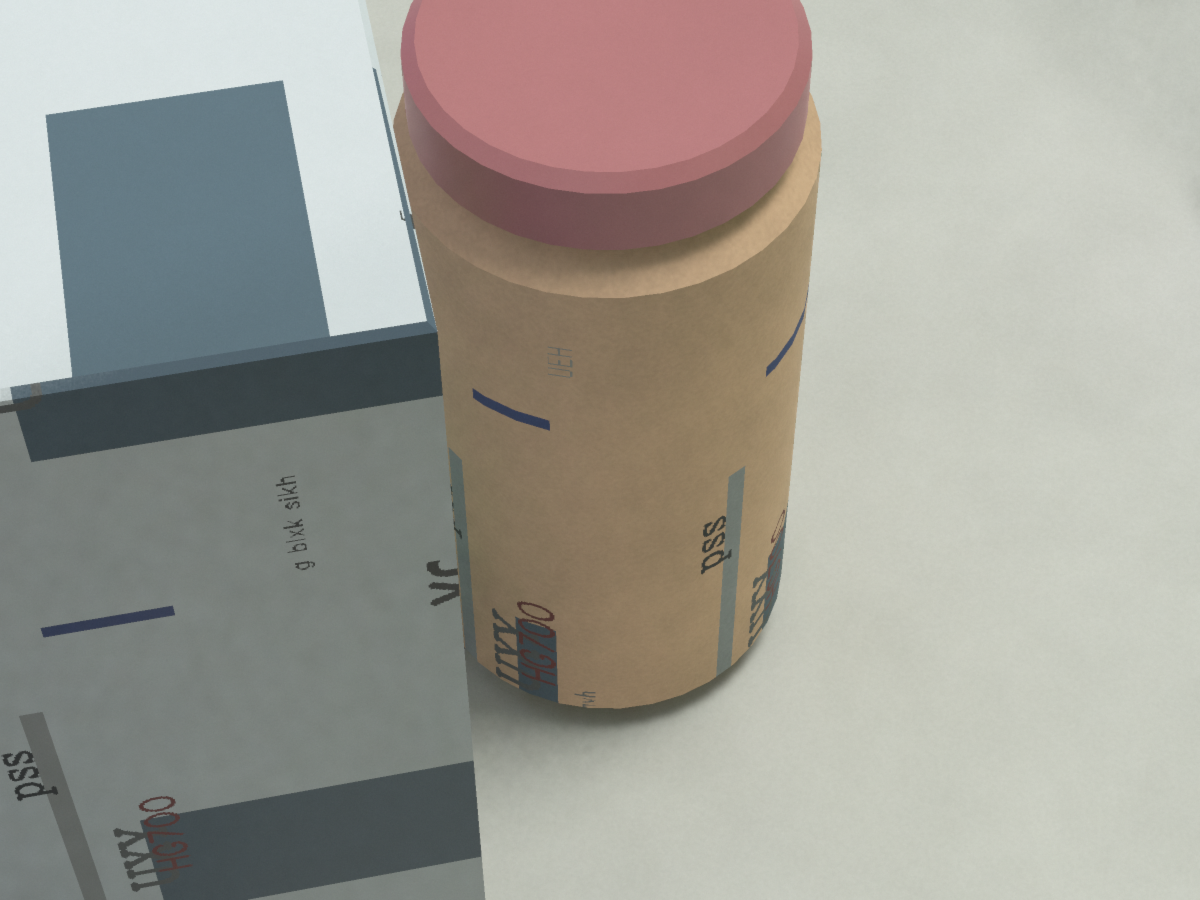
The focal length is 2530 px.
Tell me the distance between the spot at column 1061, row 412 and the jar at column 614, row 323. [inches] Leave out the unit.
6
Say which is nearer to the lens: the jar at column 614, row 323 or the spot at column 1061, row 412.
jar at column 614, row 323
Estimate how far from the lens the spot at column 819, row 65 is. [inches] Leave out the unit.
21
ok so the spot at column 993, row 784 and the spot at column 267, row 706, which one is further away from the camera in this shot
spot at column 993, row 784
Roughly how far is the spot at column 511, row 508 from the spot at column 993, row 784 in the actual scene? [inches] Leave out the unit.
4
I want to know how far the spot at column 511, row 508 is from the camera. [inches] Leave out the unit.
15
Who's farther from the camera here, the spot at column 654, row 139 or the spot at column 165, row 55?
spot at column 654, row 139
Taking depth into account, what's the distance between the spot at column 267, row 706 and the spot at column 654, row 139? [inches] Leave out the unit.
4
